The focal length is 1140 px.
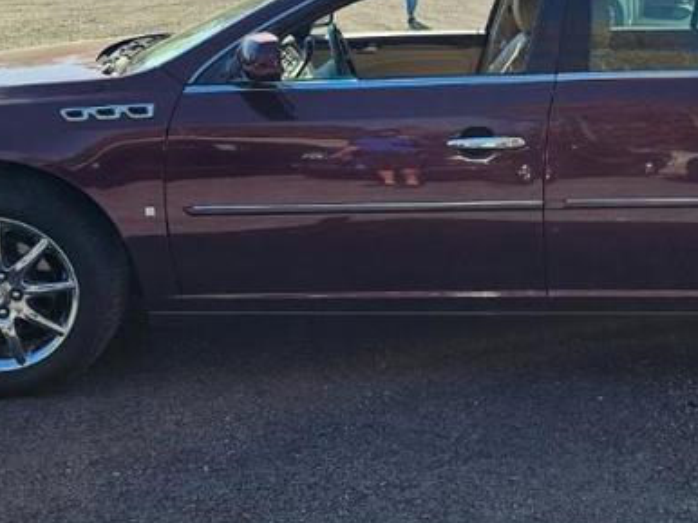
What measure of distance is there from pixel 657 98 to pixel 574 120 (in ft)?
0.96

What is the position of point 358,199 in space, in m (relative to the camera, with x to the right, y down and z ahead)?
(0.04, -0.21, 3.78)

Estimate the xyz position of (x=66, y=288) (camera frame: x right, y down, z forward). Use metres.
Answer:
(-0.94, 0.08, 3.97)

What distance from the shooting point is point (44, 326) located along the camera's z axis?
402cm

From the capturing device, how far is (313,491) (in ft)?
11.2

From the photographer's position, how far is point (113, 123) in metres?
3.84

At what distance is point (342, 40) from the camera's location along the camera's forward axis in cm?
427

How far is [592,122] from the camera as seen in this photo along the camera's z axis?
3686 mm

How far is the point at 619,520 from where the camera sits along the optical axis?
3214mm

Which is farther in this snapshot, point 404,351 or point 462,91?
point 404,351

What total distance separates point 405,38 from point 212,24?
0.86 metres

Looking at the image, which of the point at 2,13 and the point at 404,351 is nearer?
the point at 404,351

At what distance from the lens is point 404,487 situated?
3.43 meters

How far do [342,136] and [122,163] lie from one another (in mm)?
735

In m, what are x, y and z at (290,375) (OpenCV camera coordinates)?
(-0.21, 0.41, 4.26)

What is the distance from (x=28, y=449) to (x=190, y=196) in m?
0.94

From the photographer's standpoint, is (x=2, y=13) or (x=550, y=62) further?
(x=2, y=13)

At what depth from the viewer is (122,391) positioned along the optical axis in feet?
13.6

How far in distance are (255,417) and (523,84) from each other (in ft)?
4.70

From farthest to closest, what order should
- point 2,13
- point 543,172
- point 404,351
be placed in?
point 2,13 > point 404,351 > point 543,172

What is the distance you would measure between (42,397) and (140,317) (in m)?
0.80

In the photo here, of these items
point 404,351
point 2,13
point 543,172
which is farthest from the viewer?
point 2,13

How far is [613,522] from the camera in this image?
3206 mm
